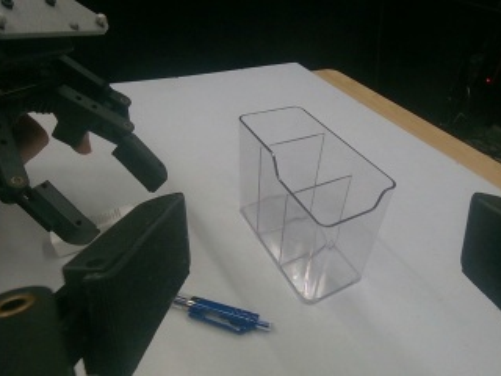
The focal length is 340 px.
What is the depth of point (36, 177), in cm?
34.5
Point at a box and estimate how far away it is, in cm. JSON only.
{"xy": [315, 191], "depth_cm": 25.1}
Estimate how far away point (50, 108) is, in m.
0.221
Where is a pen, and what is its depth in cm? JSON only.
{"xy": [232, 318], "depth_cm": 23.7}
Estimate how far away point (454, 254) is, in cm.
31.6
